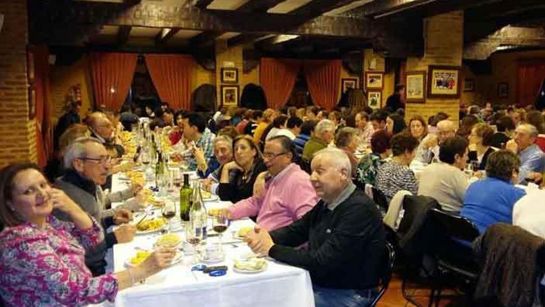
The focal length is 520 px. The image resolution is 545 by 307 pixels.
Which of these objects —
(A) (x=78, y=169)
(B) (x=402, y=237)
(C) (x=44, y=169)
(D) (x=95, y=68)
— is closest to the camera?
(A) (x=78, y=169)

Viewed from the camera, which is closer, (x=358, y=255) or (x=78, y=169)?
(x=358, y=255)

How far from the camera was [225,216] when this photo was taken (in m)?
2.79

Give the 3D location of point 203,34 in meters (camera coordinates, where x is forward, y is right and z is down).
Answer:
(12.48, -1.65, -2.83)

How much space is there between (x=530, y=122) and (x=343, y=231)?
5.29 metres

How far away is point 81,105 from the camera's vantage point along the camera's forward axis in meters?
14.0

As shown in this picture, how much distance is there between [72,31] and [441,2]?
518cm

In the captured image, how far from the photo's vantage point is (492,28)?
10.5 meters

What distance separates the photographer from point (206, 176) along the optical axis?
5.08m

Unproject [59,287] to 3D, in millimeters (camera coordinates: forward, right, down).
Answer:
(1841, -748, 470)

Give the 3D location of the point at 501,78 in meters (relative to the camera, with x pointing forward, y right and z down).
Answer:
(16.42, 7.18, -2.35)

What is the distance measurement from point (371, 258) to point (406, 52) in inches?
261

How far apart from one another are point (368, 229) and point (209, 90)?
1254 cm

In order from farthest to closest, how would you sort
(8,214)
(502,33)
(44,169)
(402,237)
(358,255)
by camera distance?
(502,33) > (44,169) > (402,237) > (358,255) > (8,214)

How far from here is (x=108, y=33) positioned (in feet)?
42.1

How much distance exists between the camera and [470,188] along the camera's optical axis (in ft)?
11.5

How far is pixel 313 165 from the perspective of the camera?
264 centimetres

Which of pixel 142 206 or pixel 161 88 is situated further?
pixel 161 88

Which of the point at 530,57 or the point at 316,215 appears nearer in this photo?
the point at 316,215

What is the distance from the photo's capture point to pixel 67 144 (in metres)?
4.08

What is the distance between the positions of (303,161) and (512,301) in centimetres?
342

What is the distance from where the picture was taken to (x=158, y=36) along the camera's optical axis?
45.3 feet

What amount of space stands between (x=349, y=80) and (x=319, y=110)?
5.46 metres
